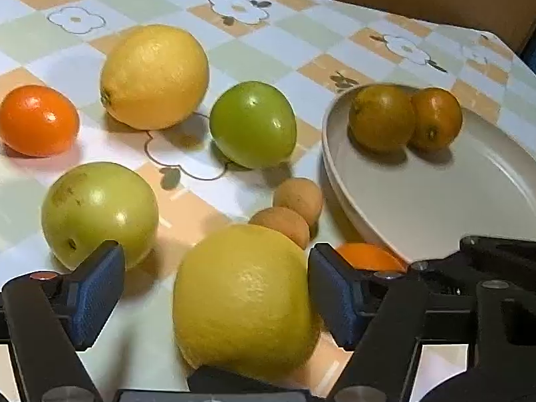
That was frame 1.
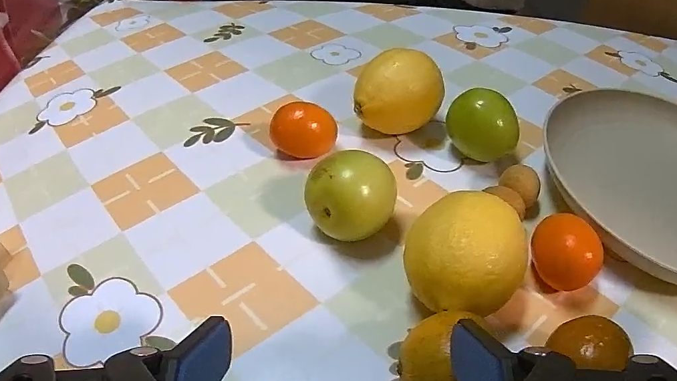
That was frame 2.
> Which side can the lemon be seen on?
right
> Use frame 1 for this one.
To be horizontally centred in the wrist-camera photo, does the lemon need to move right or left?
right
